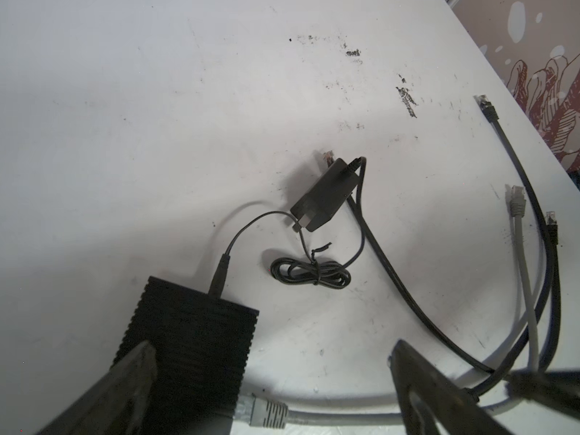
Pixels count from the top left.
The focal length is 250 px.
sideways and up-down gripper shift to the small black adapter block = right 0.04 m, up 0.02 m
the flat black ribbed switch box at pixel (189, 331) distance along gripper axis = 0.03 m
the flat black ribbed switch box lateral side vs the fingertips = left
